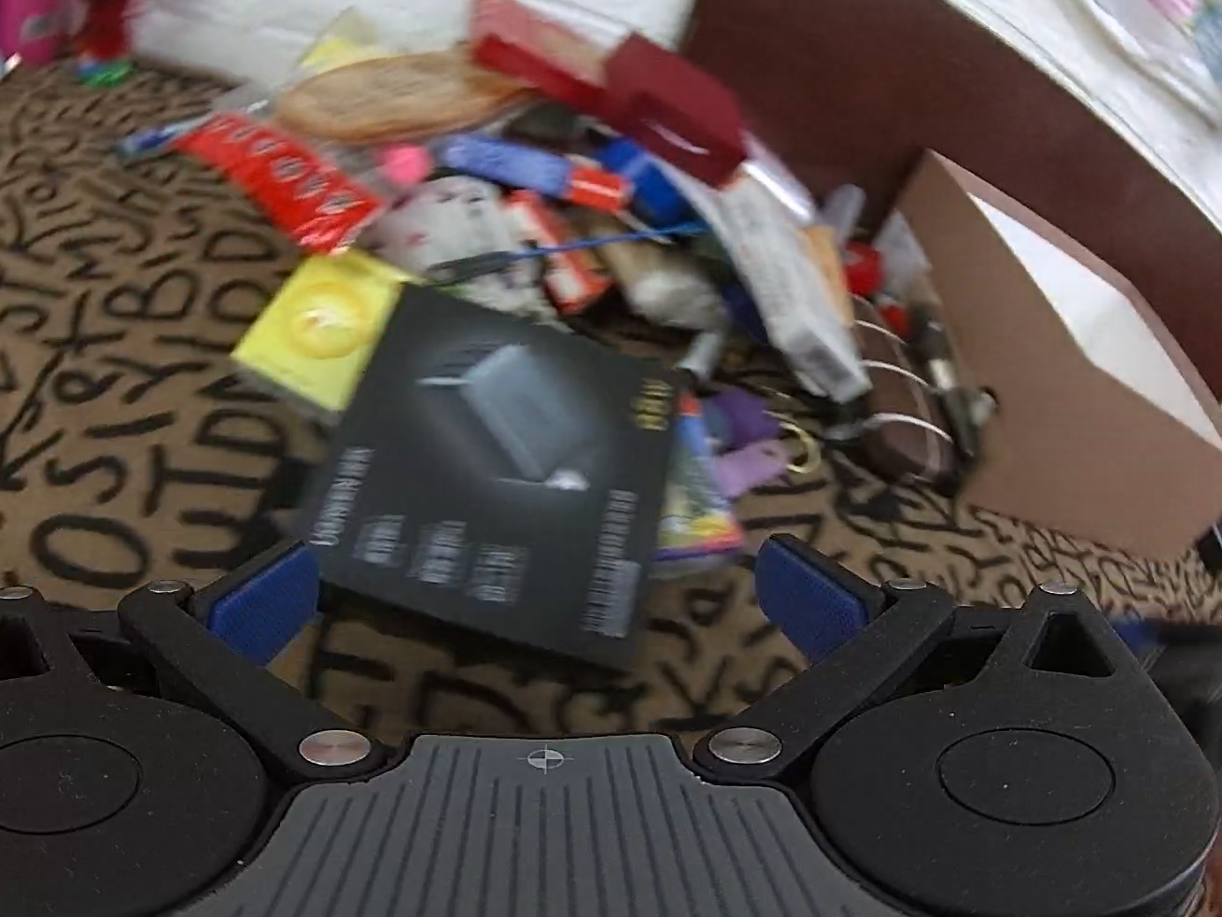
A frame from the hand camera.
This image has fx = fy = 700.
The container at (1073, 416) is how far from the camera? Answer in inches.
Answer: Estimated at 12.0 in.
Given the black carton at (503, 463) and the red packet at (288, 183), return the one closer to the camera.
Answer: the black carton
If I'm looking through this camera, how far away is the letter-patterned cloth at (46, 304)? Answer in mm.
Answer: It's about 250 mm away.
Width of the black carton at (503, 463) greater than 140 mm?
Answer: No
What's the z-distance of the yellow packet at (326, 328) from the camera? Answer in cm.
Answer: Estimated at 25.9 cm.
